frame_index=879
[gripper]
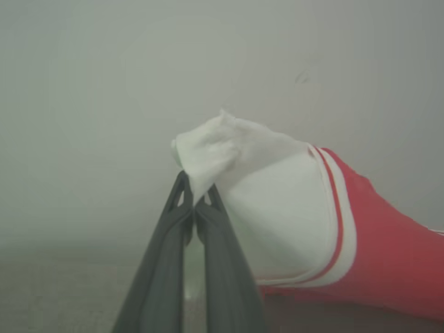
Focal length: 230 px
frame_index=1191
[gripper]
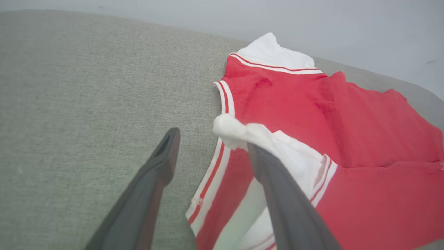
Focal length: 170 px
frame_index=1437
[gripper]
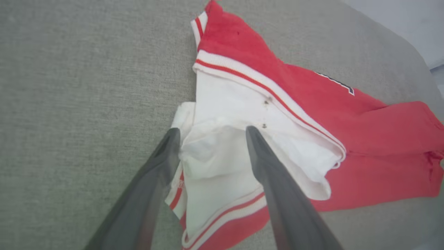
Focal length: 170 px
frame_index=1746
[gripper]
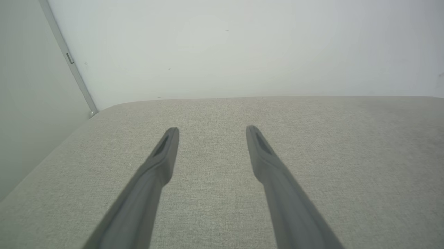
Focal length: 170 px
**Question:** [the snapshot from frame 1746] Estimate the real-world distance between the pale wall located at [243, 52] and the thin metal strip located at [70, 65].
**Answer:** ~0.618 m.

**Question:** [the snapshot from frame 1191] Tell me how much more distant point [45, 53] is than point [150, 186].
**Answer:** ~0.135 m.

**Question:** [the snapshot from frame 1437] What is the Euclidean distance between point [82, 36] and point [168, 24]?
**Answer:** ~0.075 m.

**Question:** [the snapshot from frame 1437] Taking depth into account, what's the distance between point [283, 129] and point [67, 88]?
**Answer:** ~0.174 m.

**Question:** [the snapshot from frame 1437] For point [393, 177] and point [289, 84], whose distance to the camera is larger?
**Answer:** Point [393, 177].

